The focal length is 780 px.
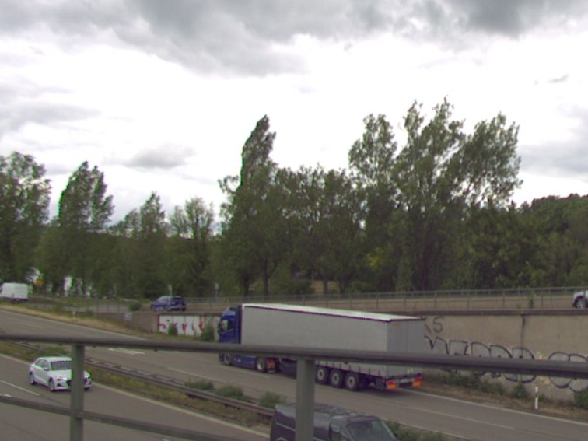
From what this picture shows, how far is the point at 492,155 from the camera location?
6445 cm

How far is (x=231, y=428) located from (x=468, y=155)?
38700mm

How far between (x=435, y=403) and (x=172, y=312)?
41.8 m

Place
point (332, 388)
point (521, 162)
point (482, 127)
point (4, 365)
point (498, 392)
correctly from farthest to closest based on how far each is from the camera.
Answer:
point (521, 162) → point (482, 127) → point (4, 365) → point (332, 388) → point (498, 392)

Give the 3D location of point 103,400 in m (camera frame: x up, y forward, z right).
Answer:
(-8.34, 38.36, -8.85)

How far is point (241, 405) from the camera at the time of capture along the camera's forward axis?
33399 mm

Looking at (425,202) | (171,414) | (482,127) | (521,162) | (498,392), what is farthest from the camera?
(521,162)

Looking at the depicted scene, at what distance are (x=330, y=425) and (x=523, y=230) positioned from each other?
103 ft

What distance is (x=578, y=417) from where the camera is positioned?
33917mm

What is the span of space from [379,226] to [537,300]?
2336 cm

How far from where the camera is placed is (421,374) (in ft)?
124

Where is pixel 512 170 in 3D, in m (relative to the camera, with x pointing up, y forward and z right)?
(4.47, 68.09, 19.61)

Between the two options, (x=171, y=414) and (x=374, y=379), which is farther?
(x=374, y=379)

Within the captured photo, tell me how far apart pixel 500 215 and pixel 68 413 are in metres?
30.8

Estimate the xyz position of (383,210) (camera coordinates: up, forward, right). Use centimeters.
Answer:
(88, 6455, 754)

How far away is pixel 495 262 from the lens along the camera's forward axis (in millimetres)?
52038

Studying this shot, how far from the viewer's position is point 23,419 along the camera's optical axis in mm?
33640

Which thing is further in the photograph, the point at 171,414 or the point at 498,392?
the point at 498,392

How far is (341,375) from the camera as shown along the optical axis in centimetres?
4188

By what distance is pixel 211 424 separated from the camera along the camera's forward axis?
32.7m

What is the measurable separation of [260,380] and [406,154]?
85.8ft

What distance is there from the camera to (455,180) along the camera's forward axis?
65.1 metres
